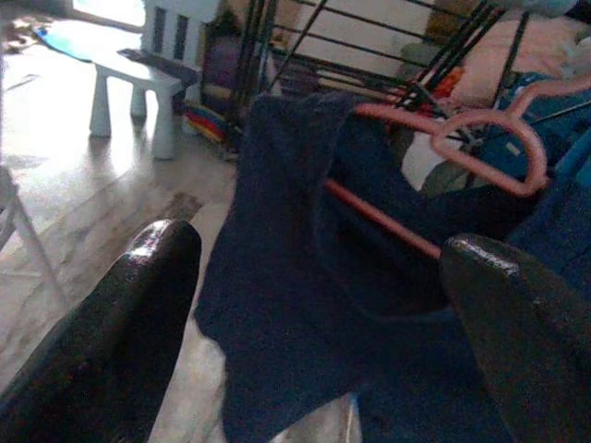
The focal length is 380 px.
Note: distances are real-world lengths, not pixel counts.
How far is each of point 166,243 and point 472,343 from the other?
0.075 m

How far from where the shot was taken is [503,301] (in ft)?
0.246

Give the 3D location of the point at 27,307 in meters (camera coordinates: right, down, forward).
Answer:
(-0.583, 0.183, 0.805)

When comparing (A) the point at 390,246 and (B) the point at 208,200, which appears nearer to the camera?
(A) the point at 390,246

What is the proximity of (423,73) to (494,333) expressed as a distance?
1.108 m

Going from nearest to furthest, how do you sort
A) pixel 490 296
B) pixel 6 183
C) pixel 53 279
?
pixel 490 296, pixel 6 183, pixel 53 279

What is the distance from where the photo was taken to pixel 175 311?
83mm

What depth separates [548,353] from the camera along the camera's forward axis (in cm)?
6.3

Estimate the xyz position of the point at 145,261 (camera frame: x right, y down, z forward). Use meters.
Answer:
(-0.030, 0.008, 0.075)

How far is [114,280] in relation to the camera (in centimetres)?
7.0

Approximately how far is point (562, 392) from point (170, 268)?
75 mm

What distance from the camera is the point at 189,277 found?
91mm

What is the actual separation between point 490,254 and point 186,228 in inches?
2.84

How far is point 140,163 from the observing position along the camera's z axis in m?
1.237

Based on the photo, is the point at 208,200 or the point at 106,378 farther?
the point at 208,200

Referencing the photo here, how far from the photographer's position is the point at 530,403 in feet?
0.224

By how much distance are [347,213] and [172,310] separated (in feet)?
0.630

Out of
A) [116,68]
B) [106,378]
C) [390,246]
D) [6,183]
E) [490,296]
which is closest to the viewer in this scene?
[106,378]

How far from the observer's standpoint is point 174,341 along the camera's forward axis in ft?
0.274

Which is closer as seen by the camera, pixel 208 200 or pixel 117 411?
pixel 117 411

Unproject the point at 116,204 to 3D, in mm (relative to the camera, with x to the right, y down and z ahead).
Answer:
(-521, -53, 1076)

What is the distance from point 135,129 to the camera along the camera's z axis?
1.369 meters

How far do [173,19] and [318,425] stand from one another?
1236 mm
